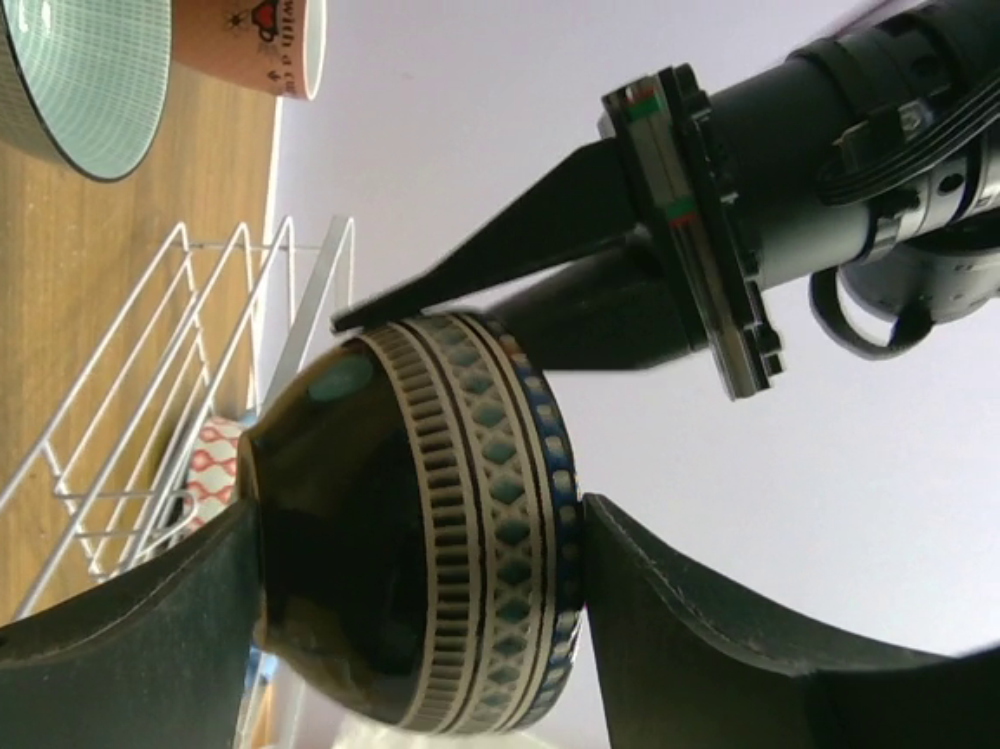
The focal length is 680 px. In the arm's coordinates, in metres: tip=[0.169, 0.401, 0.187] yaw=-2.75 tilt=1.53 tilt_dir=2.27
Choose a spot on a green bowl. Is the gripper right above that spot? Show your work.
Green bowl: pixel (71, 70)
Where the gripper would land: (260, 496)
Gap right in the picture: about 0.060 m, after correcting for the viewing angle (in raw pixels, the point is left of the landing spot)
Gap up in the picture: about -0.156 m, after correcting for the viewing angle (in raw pixels, the point is above the landing spot)
Picture right, in the arm's axes = (cos(yaw), sin(yaw)) = (cos(-2.75), sin(-2.75)) = (-0.924, -0.382)
Picture up, in the arm's axes = (-sin(yaw), cos(yaw)) = (0.382, -0.924)
Move = gap right * picture right + gap up * picture up = 0.060 * (-0.924, -0.382) + (-0.156) * (0.382, -0.924) = (-0.115, 0.121) m
Goal = tip + move = (0.169, 0.401) + (-0.115, 0.121) = (0.054, 0.522) m
Distance to move = sqrt((-0.115)^2 + 0.121^2) = 0.167 m
Lined up (within 0.02 m)? 0.167 >= 0.02, so no
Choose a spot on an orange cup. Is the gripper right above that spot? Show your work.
Orange cup: pixel (255, 33)
Where the gripper would land: (260, 496)
Gap right in the picture: about 0.070 m
Gap up in the picture: about -0.292 m, after correcting for the viewing angle (in raw pixels, the point is above the landing spot)
Picture right, in the arm's axes = (cos(yaw), sin(yaw)) = (cos(-2.75), sin(-2.75)) = (-0.924, -0.382)
Picture up, in the arm's axes = (-sin(yaw), cos(yaw)) = (0.382, -0.924)
Move = gap right * picture right + gap up * picture up = 0.070 * (-0.924, -0.382) + (-0.292) * (0.382, -0.924) = (-0.176, 0.243) m
Goal = tip + move = (0.169, 0.401) + (-0.176, 0.243) = (-0.007, 0.644) m
Distance to move = sqrt((-0.176)^2 + 0.243^2) = 0.300 m
Lined up (within 0.02 m)? 0.300 >= 0.02, so no
